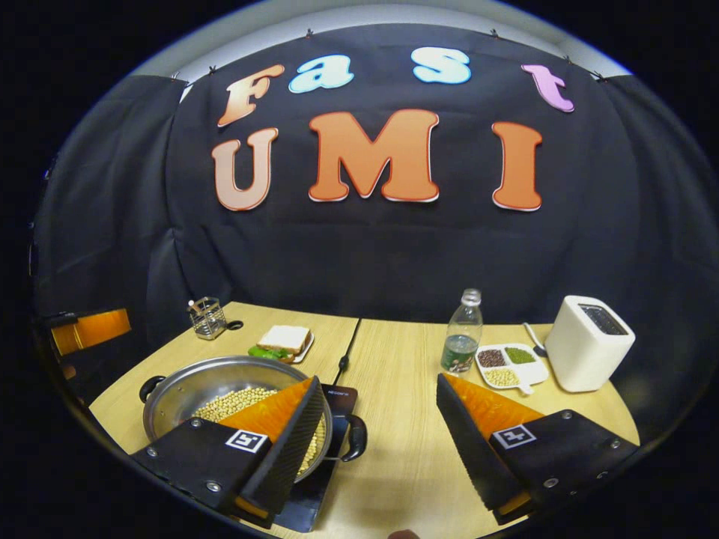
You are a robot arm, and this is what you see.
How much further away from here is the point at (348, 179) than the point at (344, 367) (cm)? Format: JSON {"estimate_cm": 16.1}
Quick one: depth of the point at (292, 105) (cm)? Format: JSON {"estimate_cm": 54.6}
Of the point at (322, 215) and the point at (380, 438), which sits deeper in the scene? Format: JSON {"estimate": "point at (322, 215)"}
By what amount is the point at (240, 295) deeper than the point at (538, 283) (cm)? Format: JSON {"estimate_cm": 20.8}
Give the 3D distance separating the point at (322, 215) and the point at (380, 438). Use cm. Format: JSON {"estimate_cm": 60.9}
